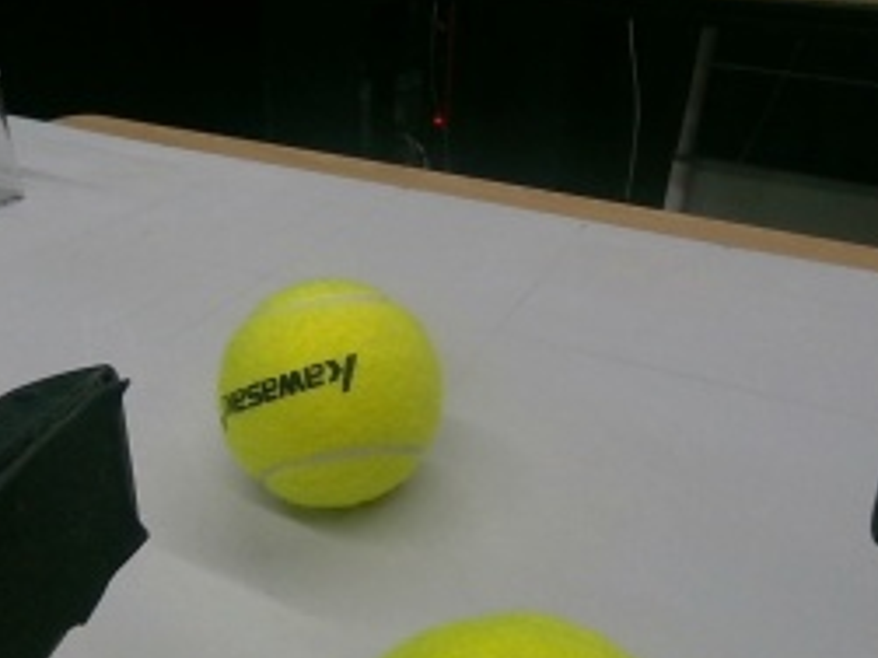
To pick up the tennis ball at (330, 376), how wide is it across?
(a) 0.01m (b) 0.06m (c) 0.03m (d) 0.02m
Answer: (b)
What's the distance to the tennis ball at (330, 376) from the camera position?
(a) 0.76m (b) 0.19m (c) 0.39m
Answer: (b)
